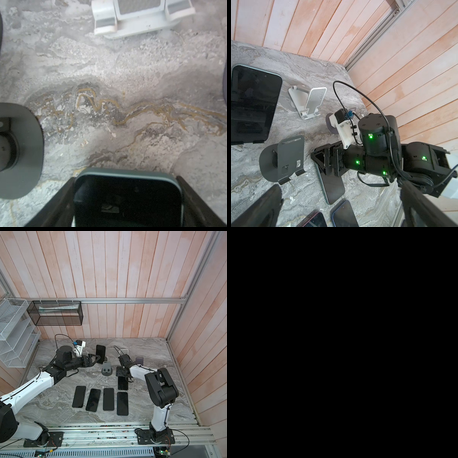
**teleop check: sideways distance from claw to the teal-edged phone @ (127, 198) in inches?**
0.1in to the right

